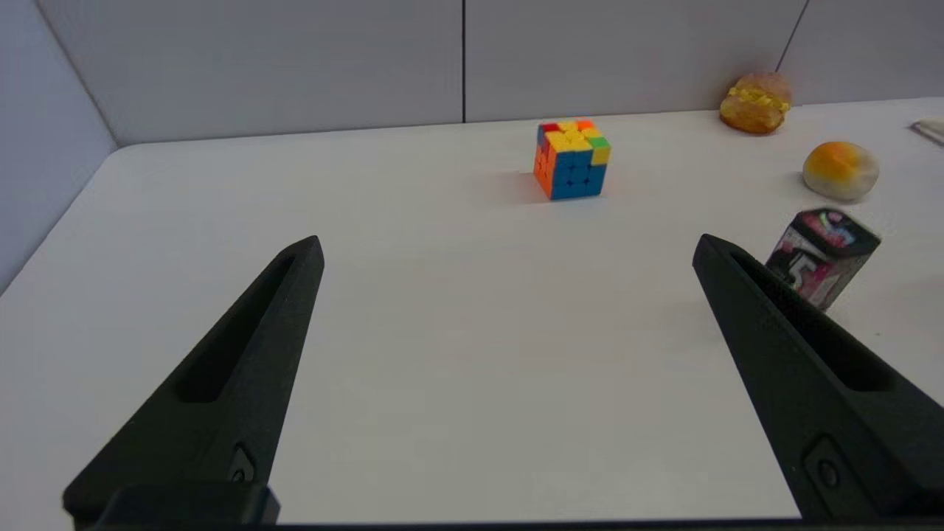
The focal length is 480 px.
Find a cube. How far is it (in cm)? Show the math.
Pixel: (571, 155)
Opposite edges: (568, 120), (576, 197)
Apparent size = √((576 − 568)² + (197 − 120)²) = 77 px
Physical size ≈ 7.7 cm
Distance = focal length × physical size ÷ apparent size = 480 × 7.7 ÷ 77 = 48.0 cm
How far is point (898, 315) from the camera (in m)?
0.37
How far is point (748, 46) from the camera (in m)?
0.58
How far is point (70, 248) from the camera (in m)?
0.42
